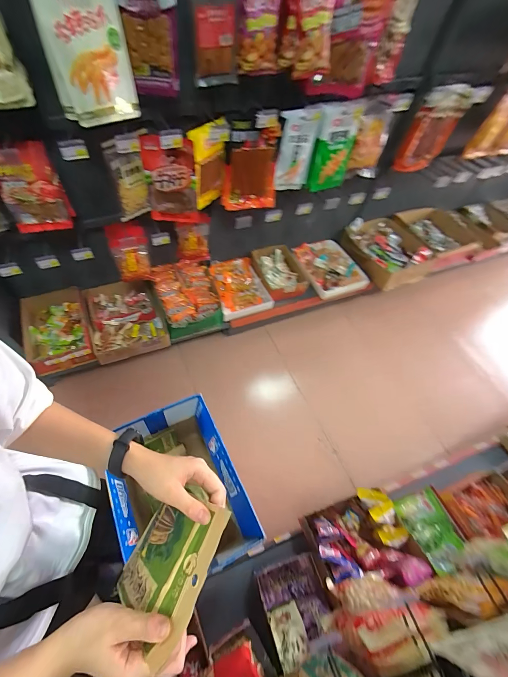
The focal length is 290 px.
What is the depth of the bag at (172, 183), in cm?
97.9
